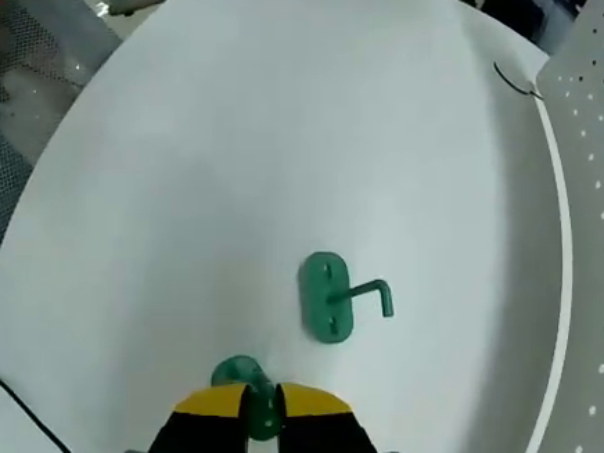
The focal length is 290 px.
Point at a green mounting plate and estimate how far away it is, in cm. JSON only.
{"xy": [323, 276], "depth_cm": 13.9}
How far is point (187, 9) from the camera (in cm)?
22.3
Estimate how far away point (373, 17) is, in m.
0.206
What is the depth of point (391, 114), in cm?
17.0
